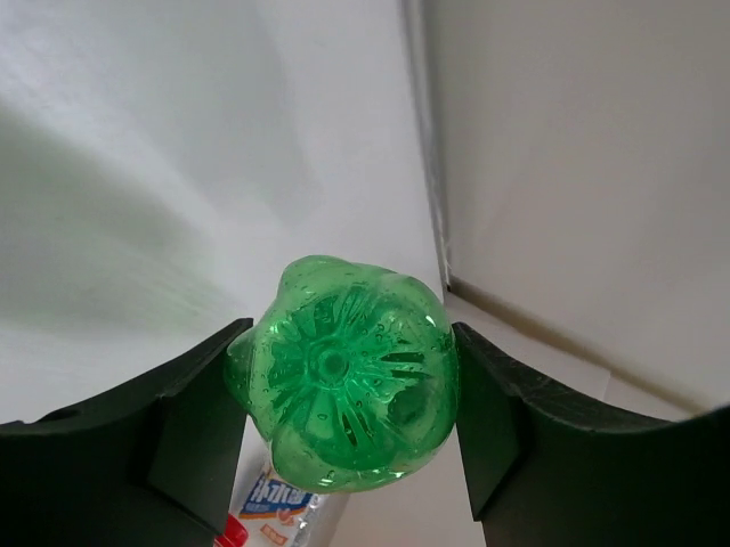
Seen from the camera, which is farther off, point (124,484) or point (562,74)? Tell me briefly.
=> point (562,74)
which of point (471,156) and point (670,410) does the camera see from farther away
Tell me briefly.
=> point (670,410)
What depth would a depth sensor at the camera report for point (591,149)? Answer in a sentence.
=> The camera is 36.6 centimetres from point (591,149).
